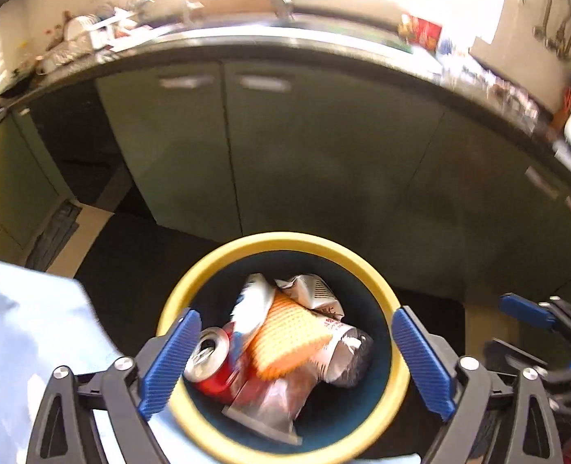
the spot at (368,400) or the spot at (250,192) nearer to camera spot at (368,400)
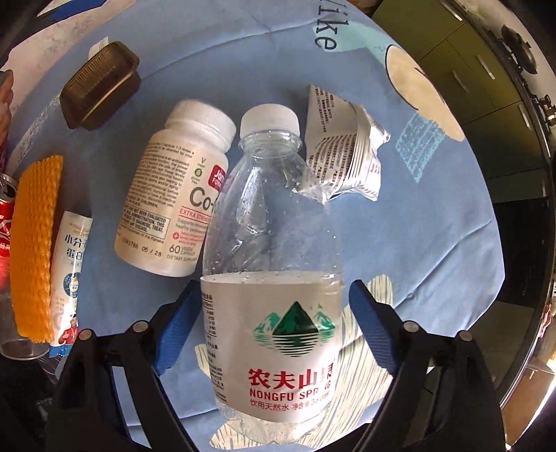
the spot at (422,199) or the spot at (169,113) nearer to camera spot at (169,113)
